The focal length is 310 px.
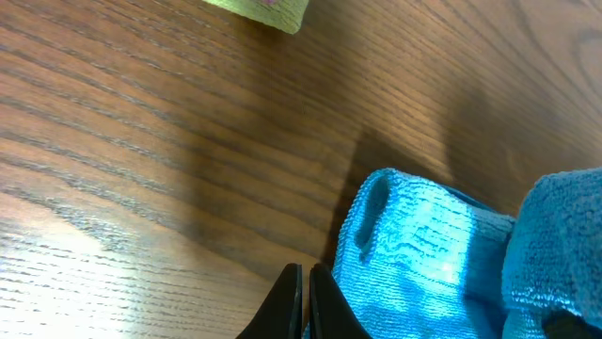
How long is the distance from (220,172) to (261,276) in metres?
0.059

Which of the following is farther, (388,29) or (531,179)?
(531,179)

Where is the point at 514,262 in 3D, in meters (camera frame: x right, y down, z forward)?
(0.104, 0.045, 0.149)

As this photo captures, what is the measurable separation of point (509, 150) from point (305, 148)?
6.78 inches

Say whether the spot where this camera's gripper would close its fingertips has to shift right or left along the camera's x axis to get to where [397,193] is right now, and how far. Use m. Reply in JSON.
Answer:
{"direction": "right", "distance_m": 0.048}

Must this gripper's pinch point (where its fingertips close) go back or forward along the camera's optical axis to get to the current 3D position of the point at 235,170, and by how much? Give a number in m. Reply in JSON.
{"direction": "forward", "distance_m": 0.060}

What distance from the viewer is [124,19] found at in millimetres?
135

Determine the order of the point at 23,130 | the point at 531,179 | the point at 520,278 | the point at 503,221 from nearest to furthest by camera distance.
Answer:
the point at 23,130 < the point at 520,278 < the point at 503,221 < the point at 531,179

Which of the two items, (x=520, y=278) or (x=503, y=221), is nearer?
(x=520, y=278)

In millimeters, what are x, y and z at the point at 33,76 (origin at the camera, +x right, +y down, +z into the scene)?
(-110, -38, 123)

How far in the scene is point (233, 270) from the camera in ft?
0.512

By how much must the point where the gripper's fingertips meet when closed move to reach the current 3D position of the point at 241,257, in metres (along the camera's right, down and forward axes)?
(-0.031, 0.011, 0.062)

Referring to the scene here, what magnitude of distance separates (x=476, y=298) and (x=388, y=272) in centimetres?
5.8

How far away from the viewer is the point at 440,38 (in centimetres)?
20.6

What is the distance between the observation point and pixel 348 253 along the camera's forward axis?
17.1 cm

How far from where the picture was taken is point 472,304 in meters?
0.180

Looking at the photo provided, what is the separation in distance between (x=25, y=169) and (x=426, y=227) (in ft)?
0.599

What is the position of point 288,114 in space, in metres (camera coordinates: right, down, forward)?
(-0.008, -0.030, 0.165)

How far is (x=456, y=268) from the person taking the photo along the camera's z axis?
0.168 meters

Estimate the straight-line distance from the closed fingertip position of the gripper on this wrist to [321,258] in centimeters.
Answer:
8.3

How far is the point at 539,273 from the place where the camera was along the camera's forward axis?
135mm

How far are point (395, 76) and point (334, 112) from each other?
51mm

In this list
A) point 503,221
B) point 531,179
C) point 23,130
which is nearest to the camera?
point 23,130

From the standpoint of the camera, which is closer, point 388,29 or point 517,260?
point 517,260

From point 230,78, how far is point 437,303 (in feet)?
0.557

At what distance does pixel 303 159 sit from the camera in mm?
169

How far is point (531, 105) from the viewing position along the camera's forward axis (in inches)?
9.64
